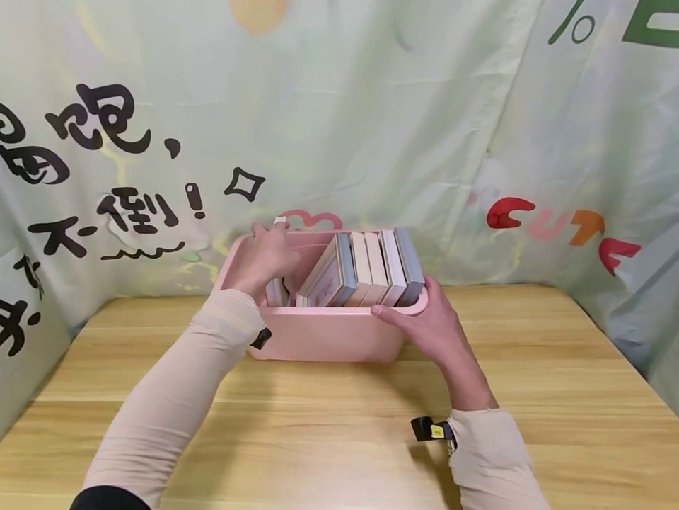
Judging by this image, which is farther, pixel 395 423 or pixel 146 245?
pixel 146 245

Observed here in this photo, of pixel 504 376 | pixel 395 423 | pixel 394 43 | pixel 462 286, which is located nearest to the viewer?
pixel 394 43

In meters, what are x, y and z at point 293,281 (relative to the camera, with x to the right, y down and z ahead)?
(-0.095, 0.060, 0.679)

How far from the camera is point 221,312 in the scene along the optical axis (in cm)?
34.6

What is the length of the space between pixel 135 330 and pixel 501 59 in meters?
0.778

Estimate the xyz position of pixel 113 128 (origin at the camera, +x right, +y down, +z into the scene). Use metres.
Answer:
(-0.333, -0.207, 0.451)

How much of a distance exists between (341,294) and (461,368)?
185mm

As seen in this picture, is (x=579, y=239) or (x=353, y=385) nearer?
(x=353, y=385)

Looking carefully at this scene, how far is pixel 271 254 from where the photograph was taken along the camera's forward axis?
16.70 inches

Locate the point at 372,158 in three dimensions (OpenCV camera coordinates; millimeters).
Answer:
(50, -165, 523)

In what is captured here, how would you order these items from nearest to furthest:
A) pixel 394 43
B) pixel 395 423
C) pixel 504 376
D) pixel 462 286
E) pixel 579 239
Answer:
pixel 394 43
pixel 395 423
pixel 504 376
pixel 579 239
pixel 462 286

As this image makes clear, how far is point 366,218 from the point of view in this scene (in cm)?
61.5

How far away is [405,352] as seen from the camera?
1.912 feet

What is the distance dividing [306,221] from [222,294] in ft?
0.975

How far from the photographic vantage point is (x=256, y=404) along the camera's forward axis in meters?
0.509

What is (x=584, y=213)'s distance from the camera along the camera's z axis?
58.9 centimetres

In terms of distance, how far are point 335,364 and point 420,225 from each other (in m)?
0.310

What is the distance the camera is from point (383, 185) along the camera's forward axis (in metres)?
0.562

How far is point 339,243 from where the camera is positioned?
0.574 metres

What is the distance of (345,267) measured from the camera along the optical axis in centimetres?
52.0

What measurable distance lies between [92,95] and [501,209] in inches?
26.30

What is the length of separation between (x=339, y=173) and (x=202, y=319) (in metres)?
0.329

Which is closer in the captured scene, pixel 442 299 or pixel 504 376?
pixel 442 299
